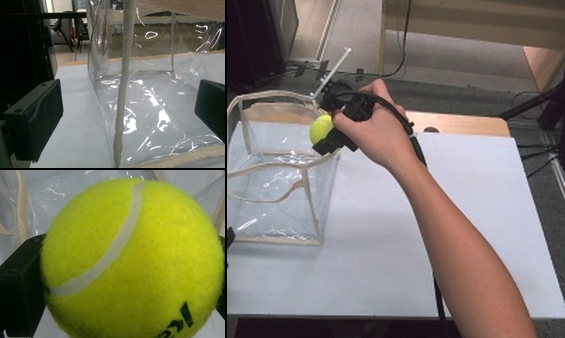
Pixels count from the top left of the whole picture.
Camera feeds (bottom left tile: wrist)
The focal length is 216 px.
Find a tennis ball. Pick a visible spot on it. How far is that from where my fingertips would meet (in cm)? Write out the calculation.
Where the fingertips would meet: pixel (126, 268), depth ~ 11.2 cm
Tennis ball: pixel (133, 267), depth ~ 6.3 cm
Forward = object depth - fingertip depth = 6.3 - 11.2 = -4.9 cm
Right of the fingertips ~ -0.2 cm
Down from the fingertips ~ -0.4 cm
Total distance = sqrt(forward**2 + right**2 + down**2) = sqrt((-4.9)**2 + (-0.2)**2 + (-0.4)**2) = 4.9 cm
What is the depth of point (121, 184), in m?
0.08
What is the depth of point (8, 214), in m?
0.34
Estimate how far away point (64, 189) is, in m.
0.35
